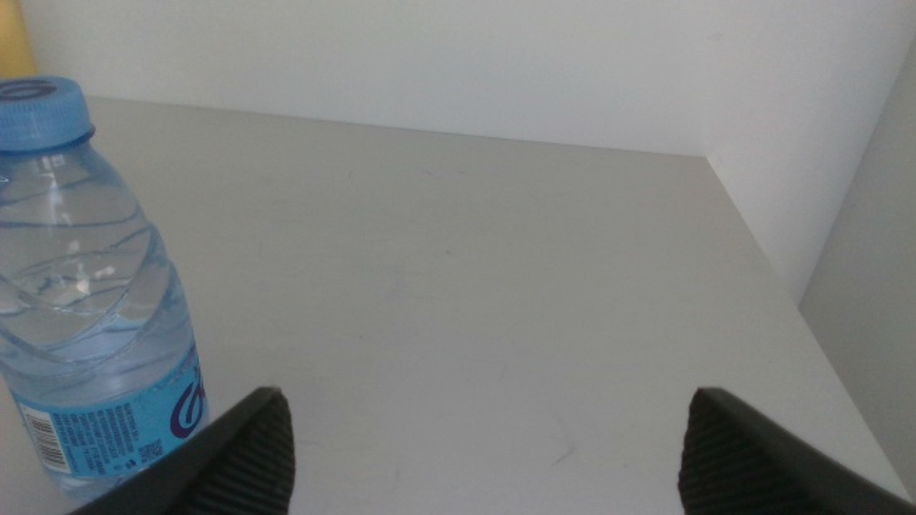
Right now, the bottle located at [100, 365] is 0.15 meters from the gripper tips.
